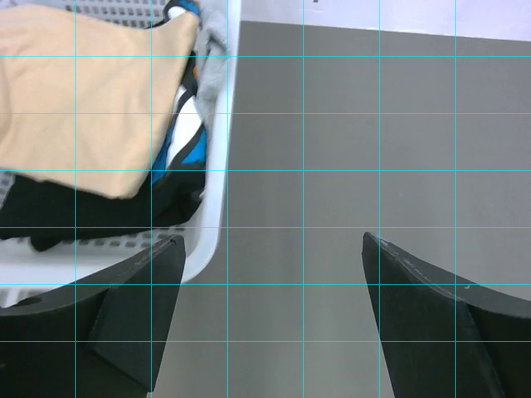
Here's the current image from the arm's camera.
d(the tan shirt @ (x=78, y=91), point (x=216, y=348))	28.4cm.
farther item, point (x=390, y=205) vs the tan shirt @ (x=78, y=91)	Point (x=390, y=205).
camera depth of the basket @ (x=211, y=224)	23.8cm.
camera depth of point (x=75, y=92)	31.9cm.
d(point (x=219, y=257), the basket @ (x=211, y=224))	10.5cm.
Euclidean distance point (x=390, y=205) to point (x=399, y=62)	21.9cm.
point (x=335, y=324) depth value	31.8cm.
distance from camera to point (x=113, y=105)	31.0cm.
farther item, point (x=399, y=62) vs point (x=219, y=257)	Point (x=399, y=62).
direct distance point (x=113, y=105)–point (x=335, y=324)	30.4cm.
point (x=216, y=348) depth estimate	30.3cm.
